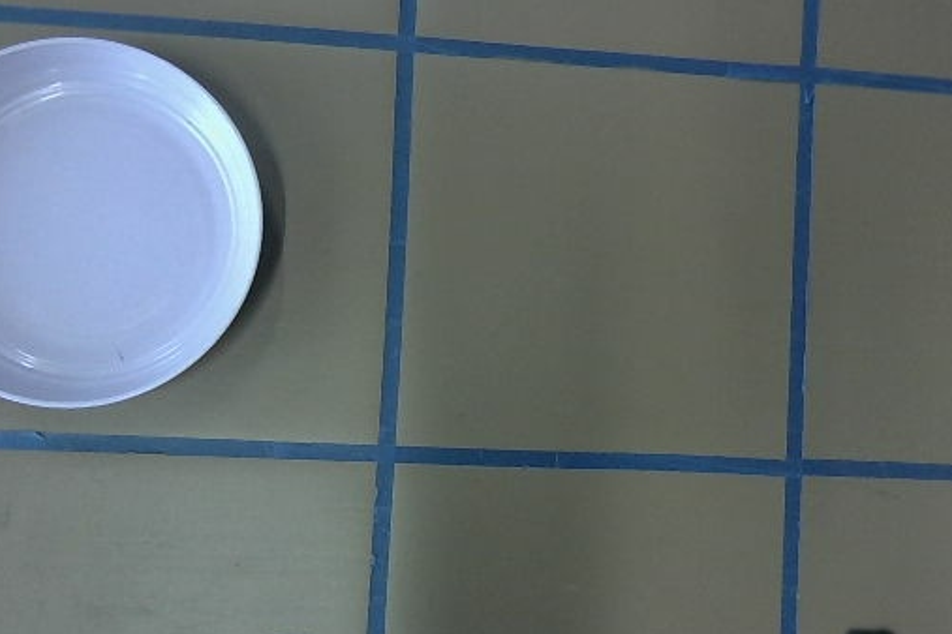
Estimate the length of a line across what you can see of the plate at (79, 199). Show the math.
Physical span ≈ 19.7 cm
Opposite edges: (80, 38), (80, 406)
Span in pixels = 406 - 38 = 368 px
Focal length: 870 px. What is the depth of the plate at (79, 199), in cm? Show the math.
Distance from the camera = focal length * physical span / span in pixels = 870 * 19.7 / 368 = 46.6 cm
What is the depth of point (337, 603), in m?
0.485
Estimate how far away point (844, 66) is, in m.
0.527
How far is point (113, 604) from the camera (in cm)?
47.4
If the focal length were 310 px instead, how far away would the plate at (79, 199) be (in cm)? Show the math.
Distance from the camera = focal length * physical span / span in pixels = 310 * 19.7 / 368 = 16.6 cm
